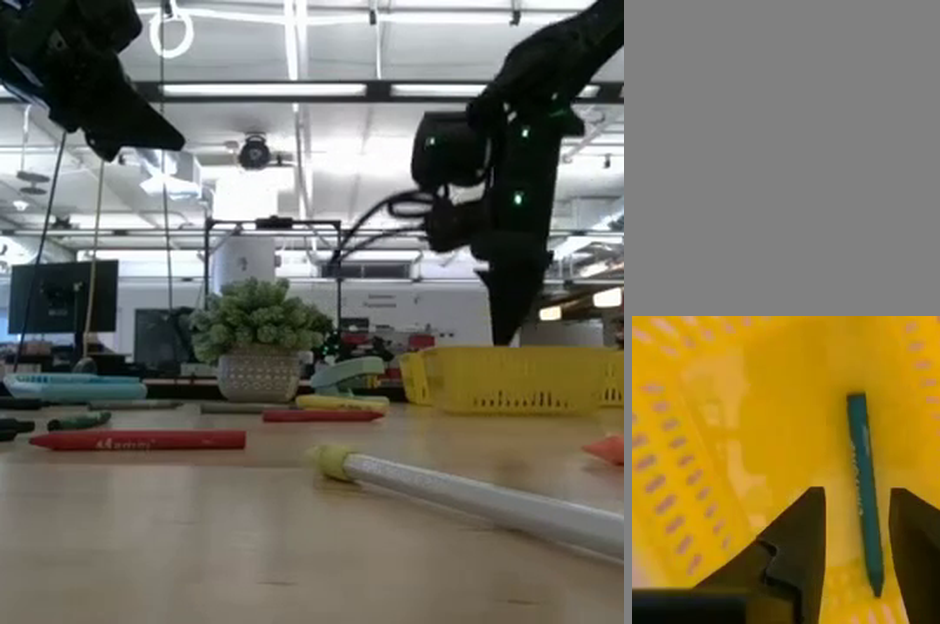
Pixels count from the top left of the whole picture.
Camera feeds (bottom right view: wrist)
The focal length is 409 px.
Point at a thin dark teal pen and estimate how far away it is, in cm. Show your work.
Location: (863, 488)
Endpoints: (854, 392), (878, 595)
Size in the image = sqrt((878 - 854)^2 + (595 - 392)^2) = 204 px
Real size ≈ 8.5 cm
Depth = focal length * real size / size in the image = 409 * 8.5 / 204 = 17.0 cm
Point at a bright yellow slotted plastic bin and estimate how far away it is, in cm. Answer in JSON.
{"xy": [677, 458], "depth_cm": 13.9}
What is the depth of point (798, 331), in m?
0.154
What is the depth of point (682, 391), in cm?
15.5
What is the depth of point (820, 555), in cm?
8.2
